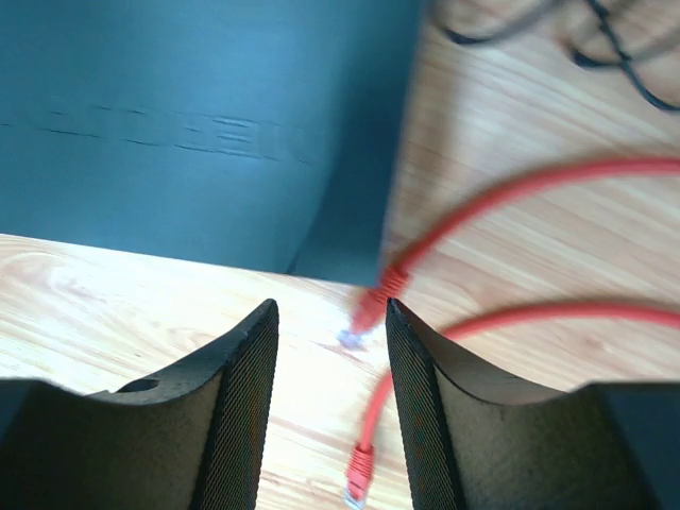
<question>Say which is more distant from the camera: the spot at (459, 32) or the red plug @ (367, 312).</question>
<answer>red plug @ (367, 312)</answer>
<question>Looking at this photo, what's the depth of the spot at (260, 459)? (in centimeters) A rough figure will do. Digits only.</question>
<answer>12</answer>
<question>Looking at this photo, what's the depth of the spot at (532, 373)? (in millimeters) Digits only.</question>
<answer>195</answer>
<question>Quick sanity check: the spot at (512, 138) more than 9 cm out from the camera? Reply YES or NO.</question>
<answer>YES</answer>
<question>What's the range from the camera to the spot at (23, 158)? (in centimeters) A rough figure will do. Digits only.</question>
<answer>14</answer>
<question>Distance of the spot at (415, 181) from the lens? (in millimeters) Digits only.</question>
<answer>150</answer>
